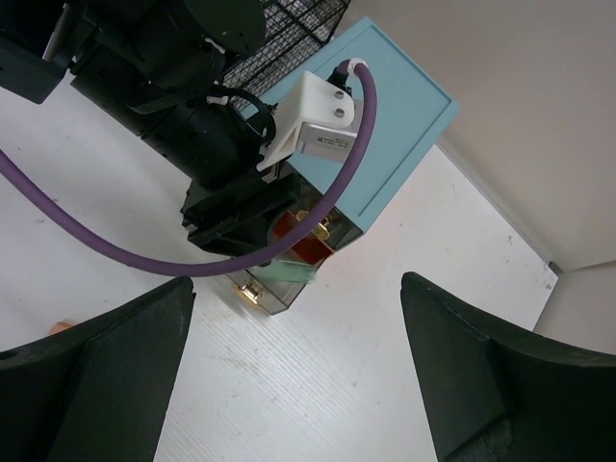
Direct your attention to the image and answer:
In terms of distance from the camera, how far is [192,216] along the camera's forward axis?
28.5cm

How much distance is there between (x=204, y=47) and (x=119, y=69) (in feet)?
0.18

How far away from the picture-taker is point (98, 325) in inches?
3.73

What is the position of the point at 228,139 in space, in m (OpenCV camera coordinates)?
(-0.055, -0.064, 0.257)

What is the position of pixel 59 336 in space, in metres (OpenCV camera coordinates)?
(-0.059, 0.024, 0.089)

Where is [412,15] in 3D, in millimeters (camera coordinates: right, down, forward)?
(148, -315, 545)

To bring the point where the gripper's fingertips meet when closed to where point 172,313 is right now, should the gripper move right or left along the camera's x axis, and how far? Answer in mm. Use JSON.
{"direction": "left", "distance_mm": 41}

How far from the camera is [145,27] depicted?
18.2 centimetres

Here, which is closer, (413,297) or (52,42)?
(413,297)

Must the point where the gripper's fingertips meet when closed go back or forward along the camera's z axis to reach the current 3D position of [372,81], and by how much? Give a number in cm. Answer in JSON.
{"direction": "forward", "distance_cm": 6.4}

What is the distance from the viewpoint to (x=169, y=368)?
12.5cm

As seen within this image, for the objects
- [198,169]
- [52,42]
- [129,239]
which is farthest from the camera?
[129,239]

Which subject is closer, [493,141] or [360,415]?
[360,415]

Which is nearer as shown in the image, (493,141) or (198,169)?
(198,169)

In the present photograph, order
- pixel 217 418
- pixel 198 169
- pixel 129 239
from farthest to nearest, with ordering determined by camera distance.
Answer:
pixel 129 239 → pixel 217 418 → pixel 198 169

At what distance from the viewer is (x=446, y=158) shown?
0.63 m

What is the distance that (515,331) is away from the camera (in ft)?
0.28

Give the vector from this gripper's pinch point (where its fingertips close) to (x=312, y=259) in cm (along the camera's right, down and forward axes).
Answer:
(0.8, 1.2, 31.4)

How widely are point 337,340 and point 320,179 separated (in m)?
0.21

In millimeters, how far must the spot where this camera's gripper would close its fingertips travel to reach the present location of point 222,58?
120

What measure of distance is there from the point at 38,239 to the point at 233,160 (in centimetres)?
26.9

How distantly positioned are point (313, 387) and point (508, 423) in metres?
0.40

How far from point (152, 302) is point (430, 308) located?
0.271ft

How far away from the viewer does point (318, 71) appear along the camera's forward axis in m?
0.40

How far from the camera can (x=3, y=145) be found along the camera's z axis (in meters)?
0.41

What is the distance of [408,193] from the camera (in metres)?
0.58

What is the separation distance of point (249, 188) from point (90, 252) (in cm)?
23.9
